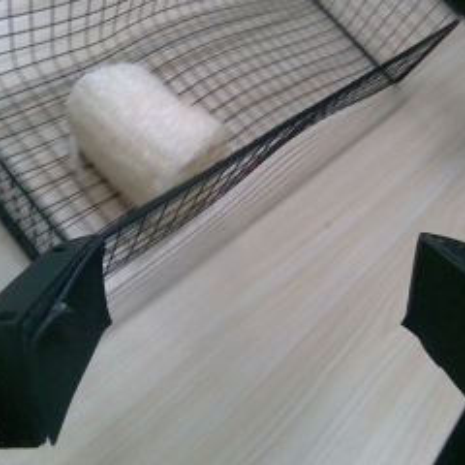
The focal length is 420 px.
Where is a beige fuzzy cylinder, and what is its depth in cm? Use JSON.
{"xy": [150, 140], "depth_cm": 20.9}
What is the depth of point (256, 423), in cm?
23.1
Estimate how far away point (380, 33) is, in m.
0.436
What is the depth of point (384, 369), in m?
0.273
